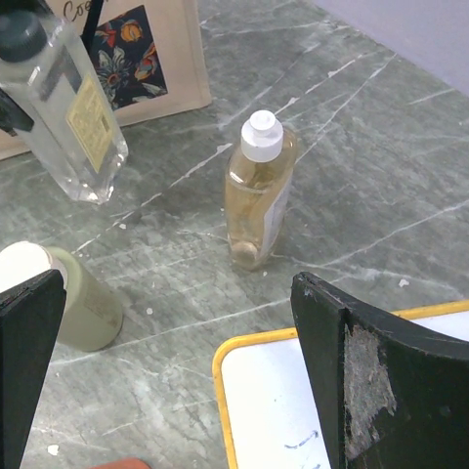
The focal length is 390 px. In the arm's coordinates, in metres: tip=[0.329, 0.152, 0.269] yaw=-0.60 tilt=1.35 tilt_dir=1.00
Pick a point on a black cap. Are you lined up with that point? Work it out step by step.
Black cap: pixel (19, 38)
Spot straight below the gripper: (223, 367)
Gap right in the image ≈ -0.110 m
Gap up in the image ≈ 0.167 m
Image right, in the arm's axes = (cos(yaw), sin(yaw)) = (cos(-0.60), sin(-0.60)) = (0.825, -0.565)
Image up, in the arm's axes = (-sin(yaw), cos(yaw)) = (0.565, 0.825)
Move = gap right × image right + gap up × image up = -0.110 × (0.825, -0.565) + 0.167 × (0.565, 0.825) = (0.004, 0.200) m
Target = tip + move = (0.329, 0.152) + (0.004, 0.200) = (0.333, 0.352) m
Distance to move = √(0.004² + 0.200²) = 0.200 m
Lined up (within 0.02 m)? 0.200 ≥ 0.02, so no
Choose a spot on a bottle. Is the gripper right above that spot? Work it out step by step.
Bottle: pixel (259, 171)
Spot straight below the gripper: (223, 367)
Gap right in the image ≈ 0.040 m
Gap up in the image ≈ 0.120 m
Image right, in the arm's axes = (cos(yaw), sin(yaw)) = (cos(-0.60), sin(-0.60)) = (0.825, -0.565)
Image up, in the arm's axes = (-sin(yaw), cos(yaw)) = (0.565, 0.825)
Move = gap right × image right + gap up × image up = 0.040 × (0.825, -0.565) + 0.120 × (0.565, 0.825) = (0.101, 0.076) m
Target = tip + move = (0.329, 0.152) + (0.101, 0.076) = (0.430, 0.228) m
Distance to move = √(0.101² + 0.076²) = 0.126 m
Lined up (within 0.02 m)? 0.126 ≥ 0.02, so no
